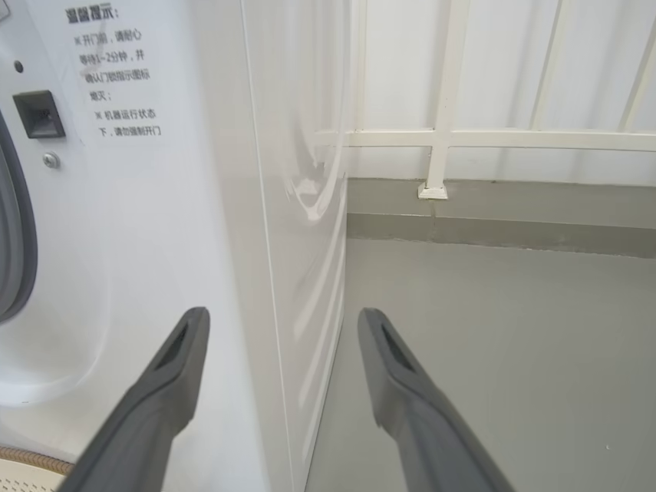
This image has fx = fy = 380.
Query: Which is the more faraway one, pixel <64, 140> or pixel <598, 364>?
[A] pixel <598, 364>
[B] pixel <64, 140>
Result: [A]
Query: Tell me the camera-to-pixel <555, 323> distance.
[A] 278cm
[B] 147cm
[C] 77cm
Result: [C]
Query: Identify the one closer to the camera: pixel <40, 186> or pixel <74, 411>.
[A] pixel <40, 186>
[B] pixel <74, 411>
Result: [A]
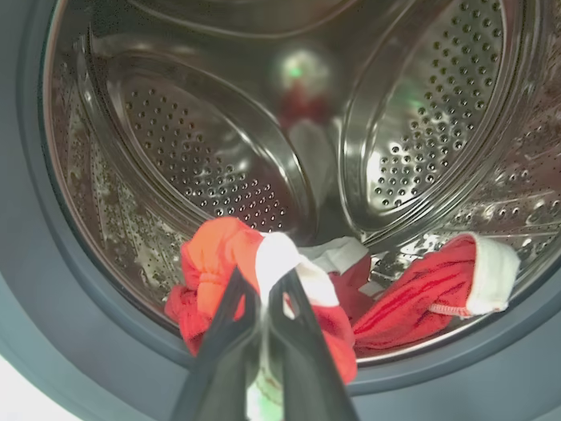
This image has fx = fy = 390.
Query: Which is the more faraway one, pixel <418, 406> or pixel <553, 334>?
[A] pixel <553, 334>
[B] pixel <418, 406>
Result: [B]
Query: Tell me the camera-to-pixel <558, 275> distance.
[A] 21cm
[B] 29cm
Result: [A]
